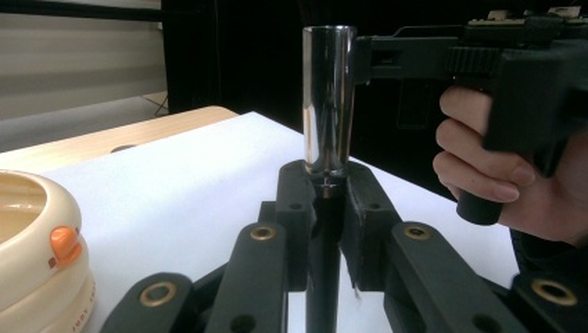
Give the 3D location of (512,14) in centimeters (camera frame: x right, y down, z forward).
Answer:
(11.6, -8.1, 15.8)

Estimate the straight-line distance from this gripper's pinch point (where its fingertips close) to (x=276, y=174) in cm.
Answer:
31.5

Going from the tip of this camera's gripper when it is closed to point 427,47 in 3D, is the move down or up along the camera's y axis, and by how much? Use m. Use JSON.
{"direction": "up", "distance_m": 0.068}

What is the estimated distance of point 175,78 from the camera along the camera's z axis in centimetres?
131.8

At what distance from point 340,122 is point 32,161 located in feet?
1.486

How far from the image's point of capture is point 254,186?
391 millimetres

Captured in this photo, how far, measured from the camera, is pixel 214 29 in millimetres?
1311

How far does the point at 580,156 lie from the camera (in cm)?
16.2

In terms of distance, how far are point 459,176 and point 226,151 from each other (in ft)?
1.101

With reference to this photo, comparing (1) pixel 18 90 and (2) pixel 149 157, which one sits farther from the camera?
(1) pixel 18 90

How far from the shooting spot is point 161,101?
201.3 cm

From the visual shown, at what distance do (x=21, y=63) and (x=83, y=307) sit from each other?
1403 millimetres

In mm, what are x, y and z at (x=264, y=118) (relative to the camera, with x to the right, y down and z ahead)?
(-59, -94, 587)

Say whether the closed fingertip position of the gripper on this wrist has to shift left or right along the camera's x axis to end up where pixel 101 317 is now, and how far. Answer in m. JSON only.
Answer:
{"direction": "left", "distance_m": 0.149}

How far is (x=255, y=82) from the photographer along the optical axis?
1.290 meters

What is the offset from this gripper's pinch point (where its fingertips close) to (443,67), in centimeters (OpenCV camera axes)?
(6.8, -6.0, 4.3)

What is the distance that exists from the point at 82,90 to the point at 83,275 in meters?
1.512

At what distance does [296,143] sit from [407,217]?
21.8 cm

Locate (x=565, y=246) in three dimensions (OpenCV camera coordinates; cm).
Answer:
(18.5, 5.4, 20.5)

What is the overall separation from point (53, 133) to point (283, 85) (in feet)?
3.971

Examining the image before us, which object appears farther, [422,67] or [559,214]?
[559,214]

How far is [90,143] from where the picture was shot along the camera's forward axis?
1.435ft

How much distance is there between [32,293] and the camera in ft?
0.508

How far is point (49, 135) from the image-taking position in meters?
1.475

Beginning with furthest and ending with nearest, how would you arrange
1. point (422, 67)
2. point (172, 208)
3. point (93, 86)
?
point (93, 86) > point (172, 208) > point (422, 67)

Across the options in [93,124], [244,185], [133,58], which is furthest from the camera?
[93,124]

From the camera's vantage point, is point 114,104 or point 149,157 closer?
point 149,157
